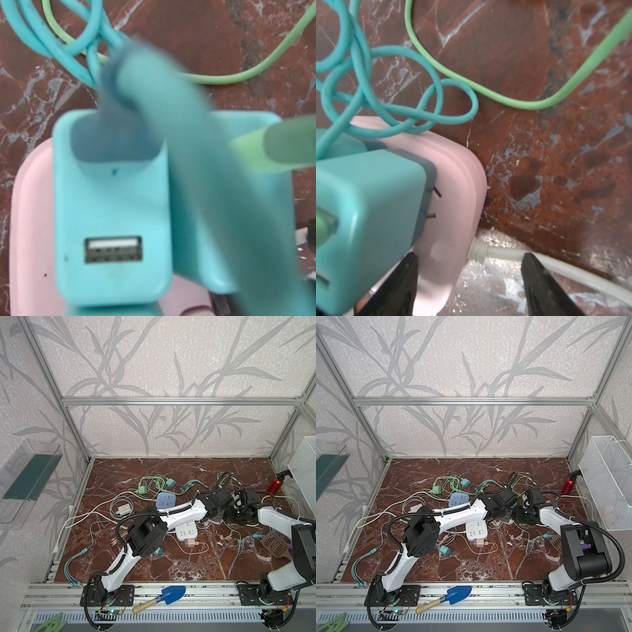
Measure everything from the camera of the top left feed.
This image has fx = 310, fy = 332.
Judging by depth only, is the point at (272, 70) nearer to the viewer than the point at (15, 146)? Answer: Nope.
What's the depth of the point at (108, 226) in this frame (centimeters)? Say it as you would aloud. Answer: Six centimetres.
Work out how far the point at (271, 61) is from the point at (15, 146). [centimeters] Say it as you would aloud. Answer: Thirteen centimetres.
Of the point at (271, 61) and the point at (28, 119), which sits deeper in the scene? Answer: The point at (271, 61).
